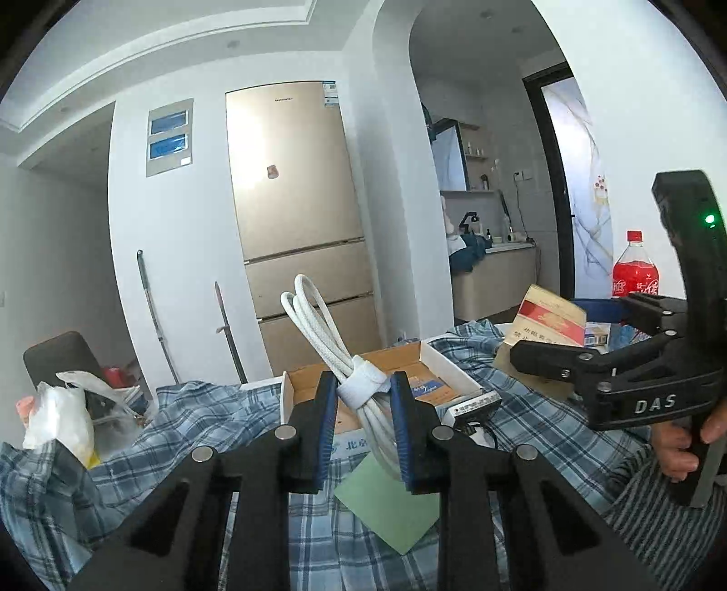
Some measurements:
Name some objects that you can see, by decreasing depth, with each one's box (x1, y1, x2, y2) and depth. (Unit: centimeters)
1. beige refrigerator: [226, 81, 381, 375], 109.6 cm
2. open cardboard box: [280, 342, 484, 434], 39.3 cm
3. green paper square: [334, 454, 440, 555], 18.0 cm
4. open cardboard box: [493, 284, 586, 401], 16.6 cm

